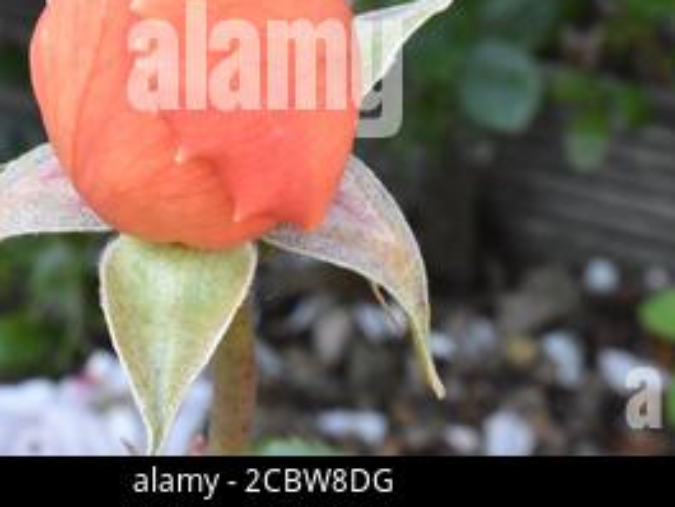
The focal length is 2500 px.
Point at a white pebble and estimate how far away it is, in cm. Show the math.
Position in the image: (355, 426)
Edges: (317, 421), (385, 429)
Apparent size = sqrt((385 - 317)**2 + (429 - 421)**2) = 68 px
Physical size ~ 1.9 cm
Depth = focal length * physical size / apparent size = 2500 * 1.9 / 68 = 69.9 cm
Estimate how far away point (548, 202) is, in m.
0.752
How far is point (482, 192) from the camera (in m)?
0.758
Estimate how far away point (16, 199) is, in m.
0.310
